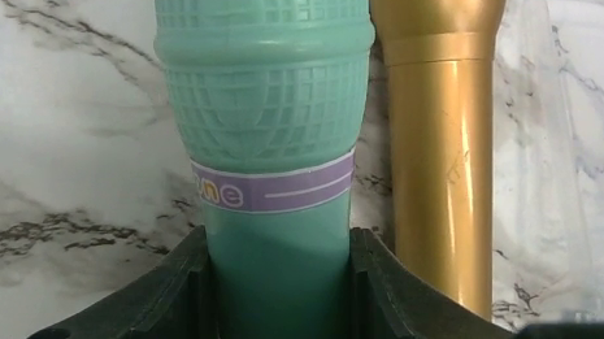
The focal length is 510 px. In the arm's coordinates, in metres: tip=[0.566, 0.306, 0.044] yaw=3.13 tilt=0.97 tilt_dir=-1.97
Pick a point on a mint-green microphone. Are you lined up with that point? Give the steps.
Mint-green microphone: at (265, 30)
Where the gripper would land if lowered vertically: (258, 230)
Gap right in the picture ≈ -0.033 m
Gap up in the picture ≈ 0.042 m
Picture right, in the arm's axes = (cos(yaw), sin(yaw)) = (cos(3.13), sin(3.13)) = (-1.000, 0.012)
Picture up, in the arm's axes = (-sin(yaw), cos(yaw)) = (-0.012, -1.000)
Move = gap right × picture right + gap up × picture up = -0.033 × (-1.000, 0.012) + 0.042 × (-0.012, -1.000) = (0.032, -0.042) m
Target = tip + move = (0.566, 0.306) + (0.032, -0.042) = (0.598, 0.264) m
Length of the move = √(0.032² + (-0.042)²) = 0.053 m
Lined up (within 0.02 m)? 0.053 ≥ 0.02, so no
